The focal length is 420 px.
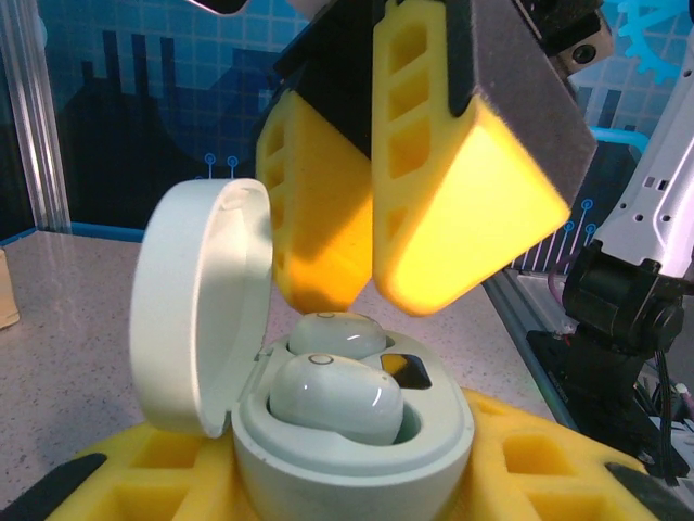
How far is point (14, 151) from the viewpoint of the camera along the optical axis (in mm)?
643

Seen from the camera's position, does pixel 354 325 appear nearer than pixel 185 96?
Yes

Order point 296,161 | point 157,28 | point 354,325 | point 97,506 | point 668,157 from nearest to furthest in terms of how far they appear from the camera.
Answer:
point 97,506 → point 354,325 → point 296,161 → point 668,157 → point 157,28

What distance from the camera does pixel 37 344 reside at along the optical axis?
408 mm

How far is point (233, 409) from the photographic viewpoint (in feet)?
0.22

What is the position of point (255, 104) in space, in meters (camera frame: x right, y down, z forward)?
(-0.140, -0.236, 0.642)

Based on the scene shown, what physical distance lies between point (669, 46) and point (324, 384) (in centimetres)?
75.8

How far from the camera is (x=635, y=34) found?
1.900 feet

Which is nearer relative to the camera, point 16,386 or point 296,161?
point 296,161

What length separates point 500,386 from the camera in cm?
42.3

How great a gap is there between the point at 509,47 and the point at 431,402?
6.7 cm

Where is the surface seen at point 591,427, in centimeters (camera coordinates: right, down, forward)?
(22.0, 15.0, 37.5)

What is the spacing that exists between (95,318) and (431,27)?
19.26 inches

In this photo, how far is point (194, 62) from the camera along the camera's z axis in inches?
24.57

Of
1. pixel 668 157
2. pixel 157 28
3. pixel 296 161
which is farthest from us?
pixel 157 28

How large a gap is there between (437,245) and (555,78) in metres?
0.05

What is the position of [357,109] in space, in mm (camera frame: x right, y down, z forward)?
(3, -47, 132)

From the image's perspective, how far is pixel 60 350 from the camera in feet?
1.33

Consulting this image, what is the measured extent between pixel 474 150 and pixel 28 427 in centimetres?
39.1

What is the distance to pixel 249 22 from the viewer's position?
600 mm

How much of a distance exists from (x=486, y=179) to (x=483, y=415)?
0.04 metres

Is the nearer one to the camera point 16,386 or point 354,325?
point 354,325

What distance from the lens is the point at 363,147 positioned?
0.13 meters
